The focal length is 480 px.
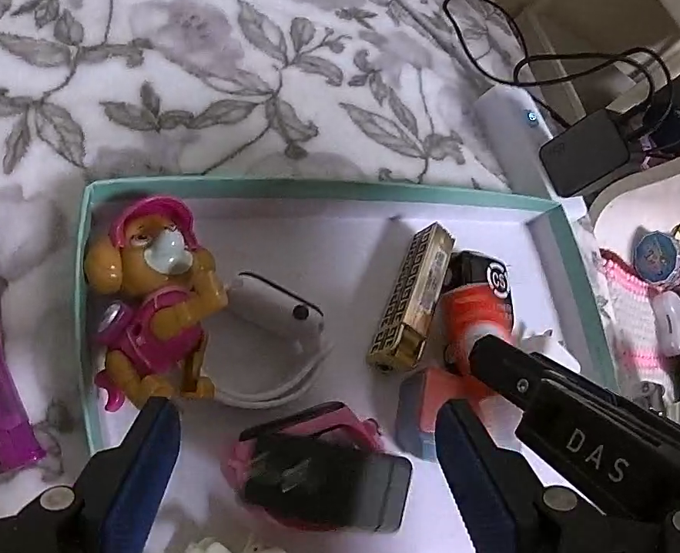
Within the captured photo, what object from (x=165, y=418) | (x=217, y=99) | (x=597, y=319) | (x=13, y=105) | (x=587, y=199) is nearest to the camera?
(x=165, y=418)

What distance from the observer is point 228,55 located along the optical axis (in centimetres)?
24.3

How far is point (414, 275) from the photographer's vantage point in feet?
0.73

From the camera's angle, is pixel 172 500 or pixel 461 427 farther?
pixel 172 500

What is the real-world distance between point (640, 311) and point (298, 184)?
1.267 ft

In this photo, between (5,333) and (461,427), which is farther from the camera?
(5,333)

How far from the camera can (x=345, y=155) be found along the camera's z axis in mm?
256

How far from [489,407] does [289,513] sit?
100mm

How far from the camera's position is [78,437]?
0.15 metres

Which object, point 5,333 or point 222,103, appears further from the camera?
point 222,103

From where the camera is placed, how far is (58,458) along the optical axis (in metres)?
0.14

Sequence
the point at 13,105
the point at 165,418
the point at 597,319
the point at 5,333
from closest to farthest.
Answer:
the point at 165,418, the point at 5,333, the point at 13,105, the point at 597,319

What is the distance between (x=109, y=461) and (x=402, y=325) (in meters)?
0.15

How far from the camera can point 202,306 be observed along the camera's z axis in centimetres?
13.8

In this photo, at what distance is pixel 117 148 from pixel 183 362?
0.362ft

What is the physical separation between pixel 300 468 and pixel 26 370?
0.11 meters

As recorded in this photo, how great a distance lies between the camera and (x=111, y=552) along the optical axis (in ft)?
0.19

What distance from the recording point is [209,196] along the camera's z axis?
0.606 ft

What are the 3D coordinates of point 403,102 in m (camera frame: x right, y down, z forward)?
(0.043, -0.115, 0.299)

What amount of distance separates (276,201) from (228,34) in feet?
0.41

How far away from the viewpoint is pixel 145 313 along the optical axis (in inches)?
5.55

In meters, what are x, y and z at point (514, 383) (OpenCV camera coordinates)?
(0.064, 0.038, 0.161)

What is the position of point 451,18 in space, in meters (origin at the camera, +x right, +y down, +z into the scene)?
(0.102, -0.227, 0.367)
